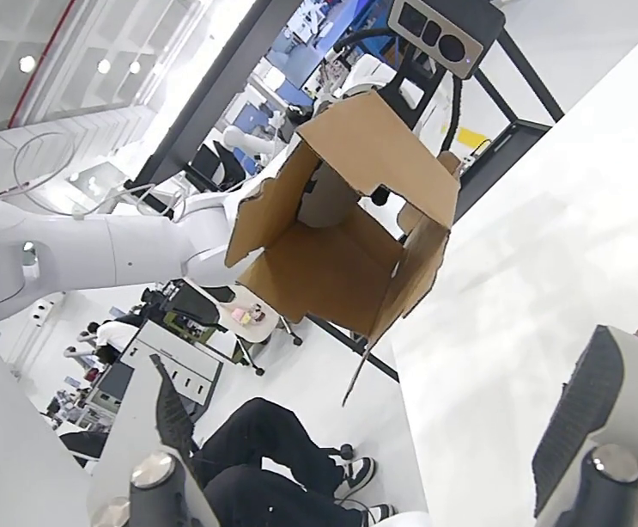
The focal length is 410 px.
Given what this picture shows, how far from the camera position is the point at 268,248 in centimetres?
23.2

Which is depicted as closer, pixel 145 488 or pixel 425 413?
pixel 145 488

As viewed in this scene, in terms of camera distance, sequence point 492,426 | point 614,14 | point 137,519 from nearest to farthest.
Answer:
point 137,519
point 492,426
point 614,14

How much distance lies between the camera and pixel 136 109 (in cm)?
571.9

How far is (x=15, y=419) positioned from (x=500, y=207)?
0.60m

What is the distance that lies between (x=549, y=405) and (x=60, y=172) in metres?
5.69

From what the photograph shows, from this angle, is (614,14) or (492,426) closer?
(492,426)

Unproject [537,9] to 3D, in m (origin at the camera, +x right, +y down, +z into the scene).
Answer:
(1.721, -2.048, 3.275)

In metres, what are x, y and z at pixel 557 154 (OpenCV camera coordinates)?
(0.330, -0.153, 0.560)

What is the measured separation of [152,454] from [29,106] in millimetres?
5862

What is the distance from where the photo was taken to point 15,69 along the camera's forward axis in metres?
4.78

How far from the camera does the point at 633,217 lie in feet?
1.23

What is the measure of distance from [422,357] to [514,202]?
0.26 meters

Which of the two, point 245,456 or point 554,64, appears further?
point 554,64

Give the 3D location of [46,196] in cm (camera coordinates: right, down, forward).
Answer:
(-294.7, -67.9, 501.2)

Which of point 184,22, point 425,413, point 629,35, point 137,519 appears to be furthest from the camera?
point 184,22

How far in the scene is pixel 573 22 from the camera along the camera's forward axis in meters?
2.51

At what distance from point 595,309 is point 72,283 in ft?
1.86

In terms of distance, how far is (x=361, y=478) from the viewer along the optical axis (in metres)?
1.21

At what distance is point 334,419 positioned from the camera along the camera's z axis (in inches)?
67.04

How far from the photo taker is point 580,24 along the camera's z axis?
2.41 meters

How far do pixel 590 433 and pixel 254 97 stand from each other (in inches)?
196.99

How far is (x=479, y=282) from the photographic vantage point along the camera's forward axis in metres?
0.52
